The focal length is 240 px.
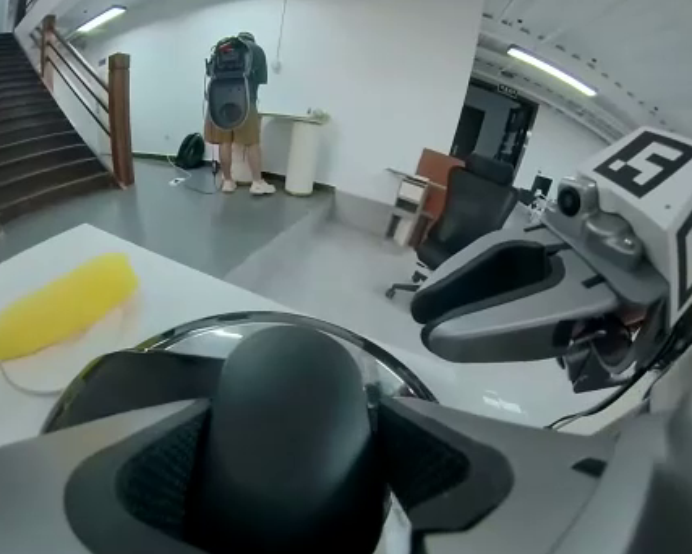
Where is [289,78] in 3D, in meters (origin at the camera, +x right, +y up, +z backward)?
(-0.506, 2.115, -2.139)

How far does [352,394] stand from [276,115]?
254.6 cm

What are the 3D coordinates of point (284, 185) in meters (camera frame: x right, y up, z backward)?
(-0.641, 1.002, -2.505)

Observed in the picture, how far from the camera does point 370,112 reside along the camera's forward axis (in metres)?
2.234

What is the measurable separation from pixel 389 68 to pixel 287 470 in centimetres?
288.6

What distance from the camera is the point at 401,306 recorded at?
169.8 centimetres

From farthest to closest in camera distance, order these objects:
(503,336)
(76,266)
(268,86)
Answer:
(268,86), (76,266), (503,336)

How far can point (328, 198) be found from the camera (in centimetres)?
244.2

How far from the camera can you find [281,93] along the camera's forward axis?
2222 mm

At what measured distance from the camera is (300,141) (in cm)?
209.8

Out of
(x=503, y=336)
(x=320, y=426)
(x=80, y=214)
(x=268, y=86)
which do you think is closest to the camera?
(x=320, y=426)

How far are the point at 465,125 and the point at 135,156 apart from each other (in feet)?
21.477

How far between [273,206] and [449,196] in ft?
4.445

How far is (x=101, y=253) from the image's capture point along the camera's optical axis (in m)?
0.237

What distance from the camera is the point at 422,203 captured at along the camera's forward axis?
214.6 centimetres

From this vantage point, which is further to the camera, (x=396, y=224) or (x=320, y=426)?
(x=396, y=224)

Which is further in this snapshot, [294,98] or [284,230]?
[294,98]

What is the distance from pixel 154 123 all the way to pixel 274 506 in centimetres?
424.7

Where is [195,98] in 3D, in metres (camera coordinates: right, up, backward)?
(-1.777, 2.304, -2.298)

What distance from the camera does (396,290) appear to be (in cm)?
183.8

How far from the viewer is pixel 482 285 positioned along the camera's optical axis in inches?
6.43

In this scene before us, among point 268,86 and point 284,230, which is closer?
point 284,230

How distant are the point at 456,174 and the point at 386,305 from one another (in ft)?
3.438
